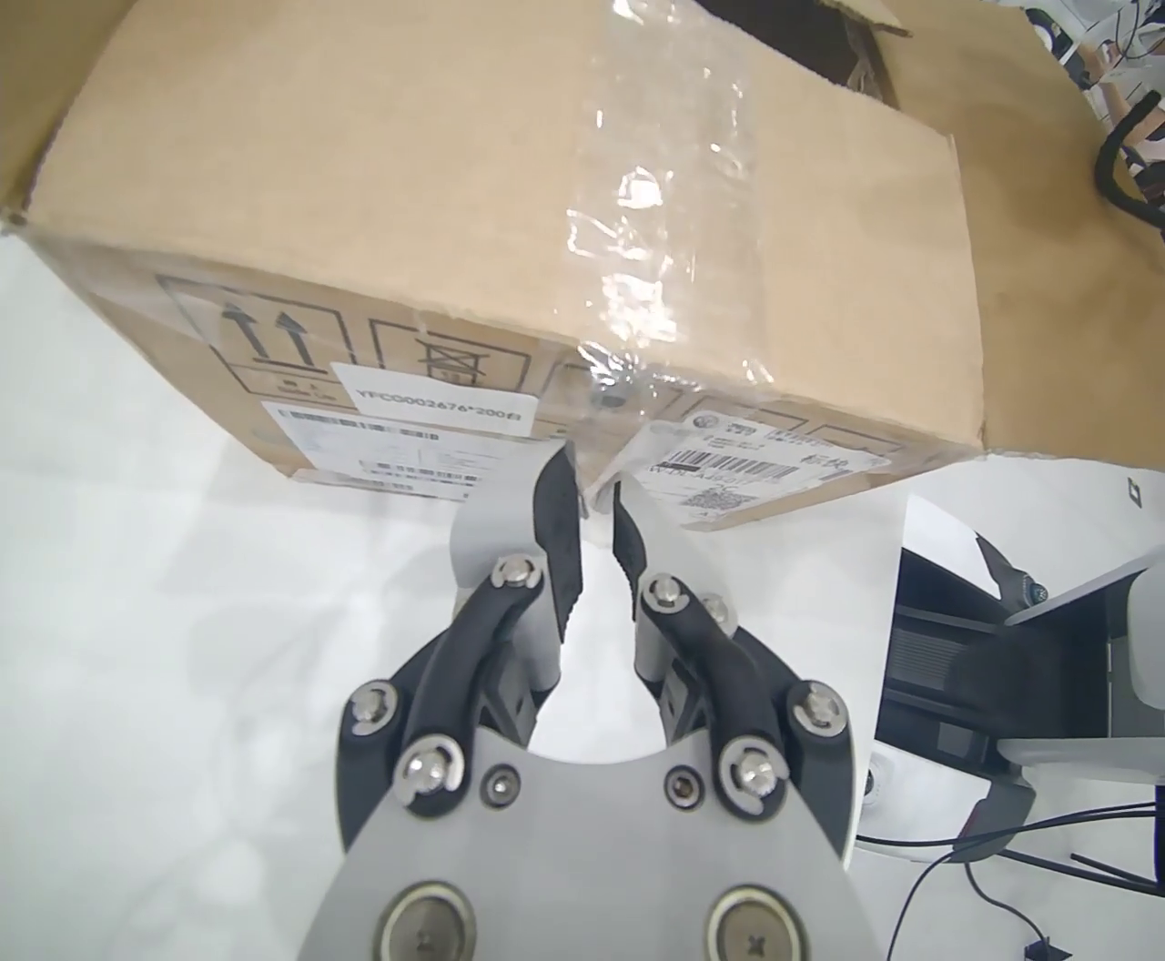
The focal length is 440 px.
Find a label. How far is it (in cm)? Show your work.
Location: (378, 391)
Edges: (344, 387), (533, 419)
Apparent span = √((533 − 344)² + (419 − 387)²) = 192 px
True span ≈ 5.1 cm
Depth = focal length × true span / apparent span = 440 × 5.1 / 192 = 11.7 cm
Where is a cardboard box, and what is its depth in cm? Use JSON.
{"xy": [398, 241], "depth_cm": 8.0}
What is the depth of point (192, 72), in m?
0.074
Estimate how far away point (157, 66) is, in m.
0.072
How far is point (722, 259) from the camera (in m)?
0.108
